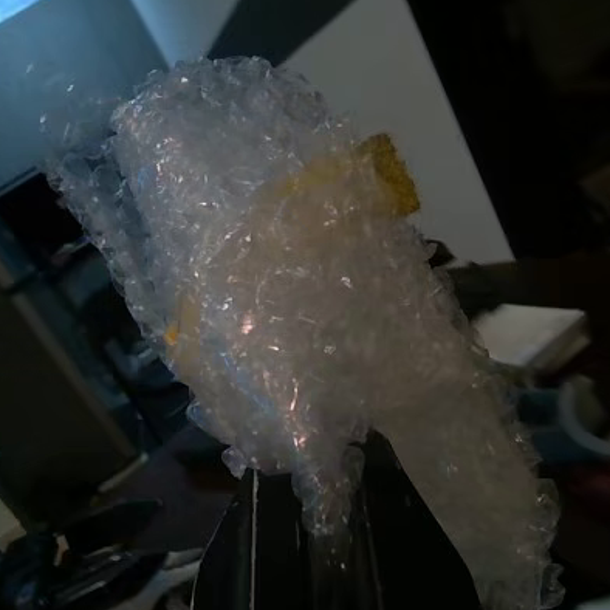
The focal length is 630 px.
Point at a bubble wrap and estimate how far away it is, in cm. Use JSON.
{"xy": [256, 242], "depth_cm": 10.2}
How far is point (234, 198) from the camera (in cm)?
10.7
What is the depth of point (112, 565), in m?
0.372
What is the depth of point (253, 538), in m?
0.075
